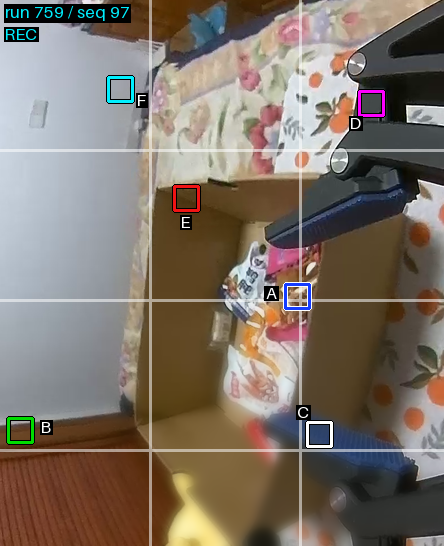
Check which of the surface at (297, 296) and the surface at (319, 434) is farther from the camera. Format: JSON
{"result": "surface at (297, 296)"}
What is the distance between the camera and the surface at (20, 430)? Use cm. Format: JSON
{"result_cm": 175.5}
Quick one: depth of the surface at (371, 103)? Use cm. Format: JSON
{"result_cm": 8.0}
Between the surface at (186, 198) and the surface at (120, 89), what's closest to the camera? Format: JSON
{"result": "surface at (186, 198)"}
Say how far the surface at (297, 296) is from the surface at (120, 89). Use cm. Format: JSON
{"result_cm": 205.9}
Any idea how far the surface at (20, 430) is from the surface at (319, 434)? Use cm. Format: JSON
{"result_cm": 229.5}
